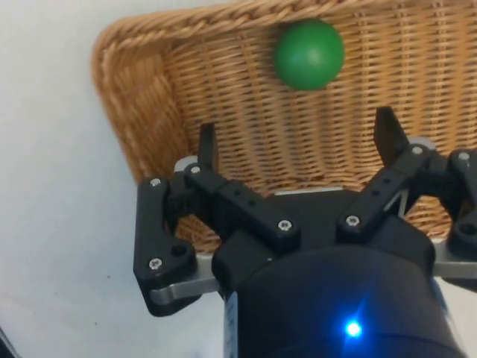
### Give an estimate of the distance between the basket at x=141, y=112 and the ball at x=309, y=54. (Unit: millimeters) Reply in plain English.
The ball at x=309, y=54 lies at a distance from the basket at x=141, y=112 of about 115 millimeters.

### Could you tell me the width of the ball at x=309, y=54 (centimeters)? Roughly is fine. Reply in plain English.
For the ball at x=309, y=54, the width is 4 centimeters.

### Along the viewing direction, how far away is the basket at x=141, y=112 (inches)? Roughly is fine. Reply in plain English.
The basket at x=141, y=112 has a depth from the camera of 12 inches.

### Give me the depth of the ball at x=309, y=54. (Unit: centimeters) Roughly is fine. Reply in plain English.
Seen from the camera, the ball at x=309, y=54 lies at a depth of 27 centimeters.

